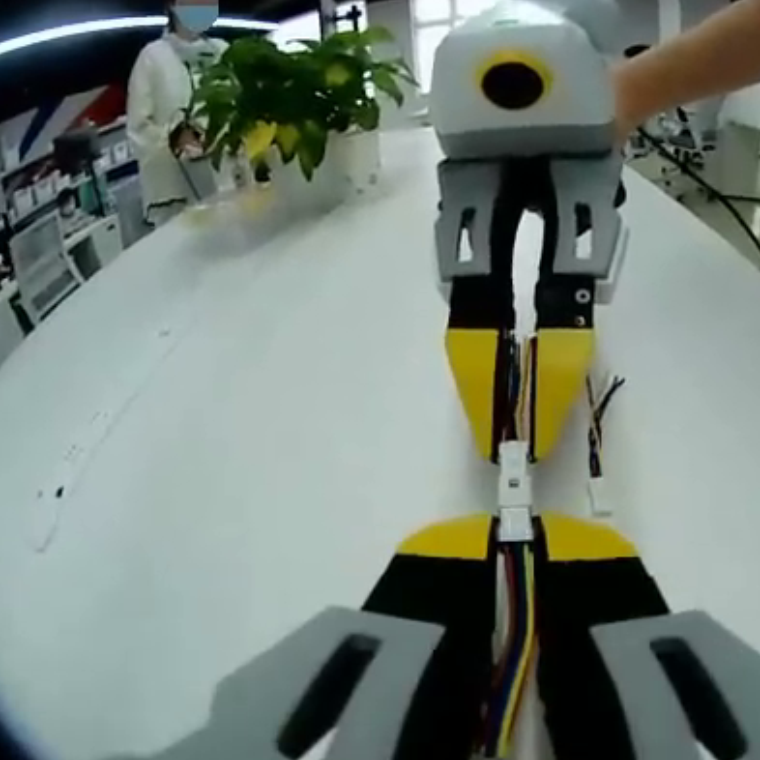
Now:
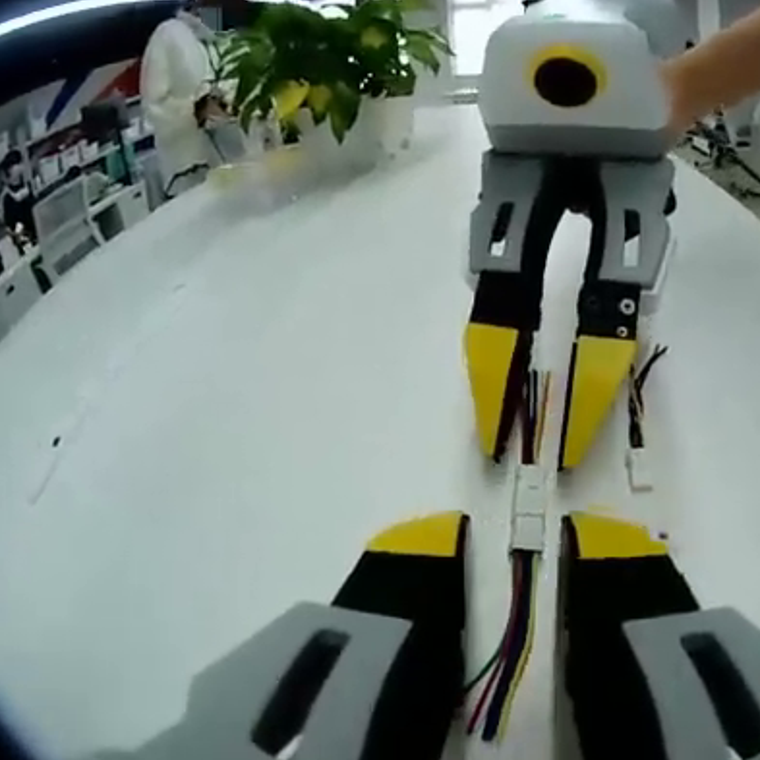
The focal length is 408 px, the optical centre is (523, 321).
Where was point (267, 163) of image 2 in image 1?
[239, 201]
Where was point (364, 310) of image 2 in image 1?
[344, 353]
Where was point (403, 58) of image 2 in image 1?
[368, 91]
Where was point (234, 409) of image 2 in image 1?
[233, 453]
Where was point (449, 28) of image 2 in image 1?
[413, 49]
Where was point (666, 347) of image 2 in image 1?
[623, 378]
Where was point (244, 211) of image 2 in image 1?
[220, 250]
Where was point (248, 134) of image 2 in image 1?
[219, 171]
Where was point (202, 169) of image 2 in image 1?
[177, 203]
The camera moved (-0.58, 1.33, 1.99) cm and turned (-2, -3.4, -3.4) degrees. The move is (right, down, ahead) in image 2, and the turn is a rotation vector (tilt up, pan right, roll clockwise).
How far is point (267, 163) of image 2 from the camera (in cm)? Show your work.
Match in image 1: (239, 201)
Lens distortion: too large to triangulate
Depth by eye ~ 46.5 cm
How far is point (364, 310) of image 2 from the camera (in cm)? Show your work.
Match in image 1: (344, 353)
Lens distortion: too large to triangulate
Depth by eye ~ 25.1 cm
